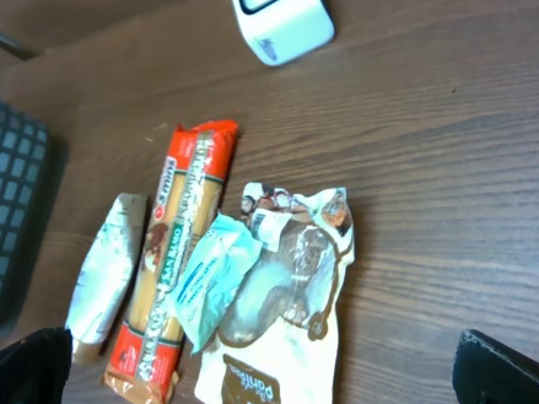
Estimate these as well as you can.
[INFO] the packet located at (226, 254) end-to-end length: 4.5 in
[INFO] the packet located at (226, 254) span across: 2.1 in
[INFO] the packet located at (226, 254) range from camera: 14.8 in
